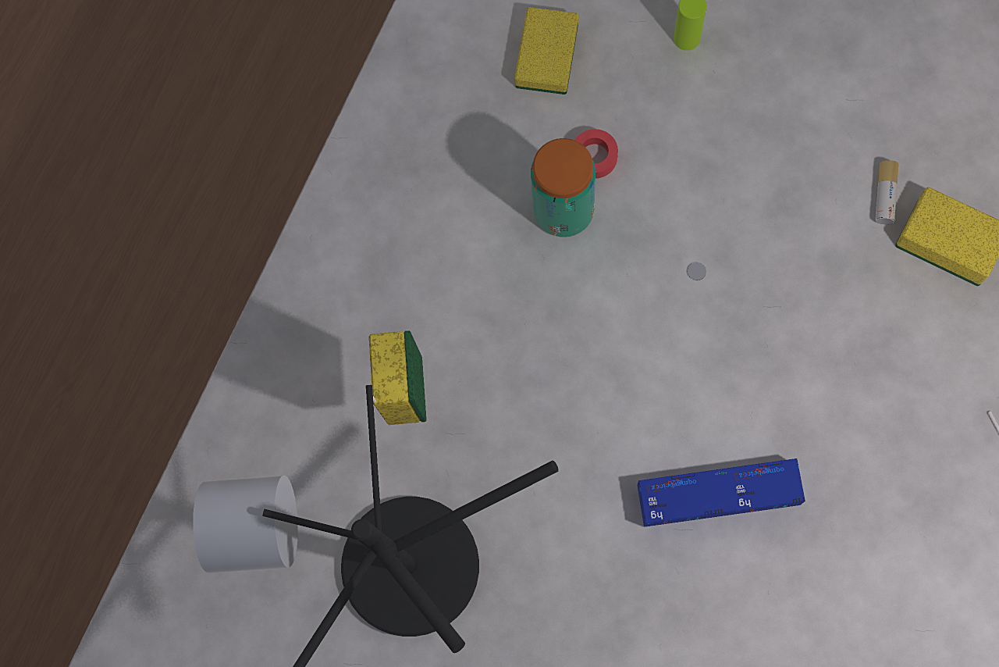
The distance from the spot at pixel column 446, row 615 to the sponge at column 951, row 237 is 2 ft.
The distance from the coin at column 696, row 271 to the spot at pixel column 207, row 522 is 2 ft.
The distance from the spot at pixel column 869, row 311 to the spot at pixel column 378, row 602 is 2 ft.
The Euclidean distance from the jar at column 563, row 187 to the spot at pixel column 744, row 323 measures 1 ft.
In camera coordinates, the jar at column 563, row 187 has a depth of 5 ft.
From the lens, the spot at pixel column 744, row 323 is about 5 ft away.
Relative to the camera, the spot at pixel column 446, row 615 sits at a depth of 5 ft.
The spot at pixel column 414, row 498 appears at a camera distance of 5 ft.
